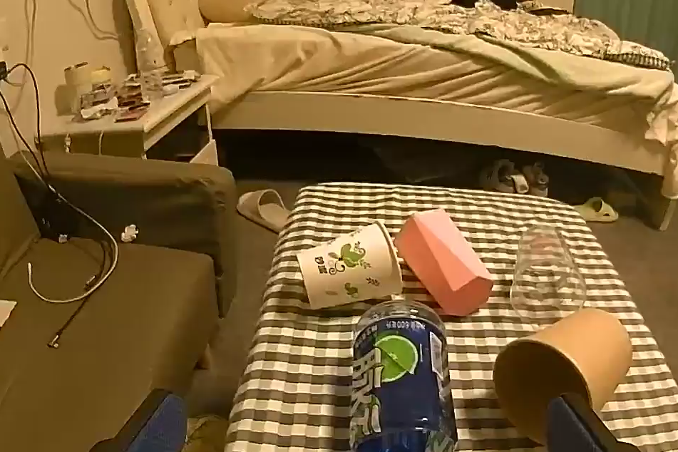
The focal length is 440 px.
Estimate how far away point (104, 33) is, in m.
1.122
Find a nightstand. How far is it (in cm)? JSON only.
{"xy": [177, 106], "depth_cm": 105.3}
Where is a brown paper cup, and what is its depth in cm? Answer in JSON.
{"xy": [574, 359], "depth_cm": 25.9}
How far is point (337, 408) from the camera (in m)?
0.323
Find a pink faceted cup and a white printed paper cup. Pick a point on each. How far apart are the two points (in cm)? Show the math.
Pink faceted cup: pixel (440, 262), depth ≈ 39.5 cm
White printed paper cup: pixel (351, 266), depth ≈ 37.3 cm
Gap in the image plane ≈ 8.0 cm
Depth gap = 39.5 - 37.3 = 2.2 cm
Total distance = √(gap in the image plane² + depth gap²) = √(8.0² + 2.2²) = 8.3 cm
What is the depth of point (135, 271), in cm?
74.7
